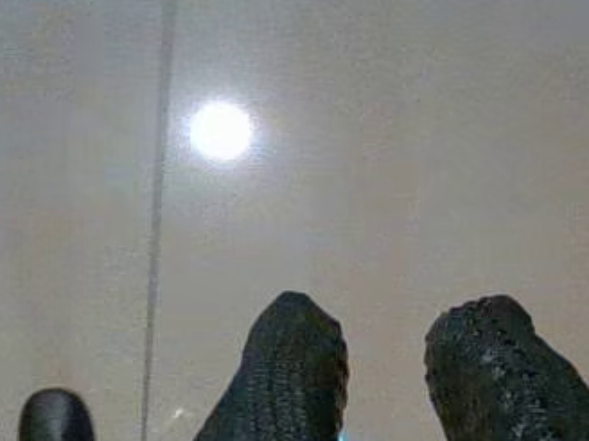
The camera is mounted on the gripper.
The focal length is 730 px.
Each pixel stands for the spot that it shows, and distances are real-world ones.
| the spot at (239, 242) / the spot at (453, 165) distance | 20.9 centimetres. |
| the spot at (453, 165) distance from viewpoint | 66.2 centimetres. |
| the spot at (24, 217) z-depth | 70.9 centimetres. |
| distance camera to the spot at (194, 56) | 71.7 centimetres. |
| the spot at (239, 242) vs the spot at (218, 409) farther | The spot at (239, 242). |
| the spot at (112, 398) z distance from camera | 65.8 centimetres. |
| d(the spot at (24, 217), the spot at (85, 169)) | 7.5 centimetres. |
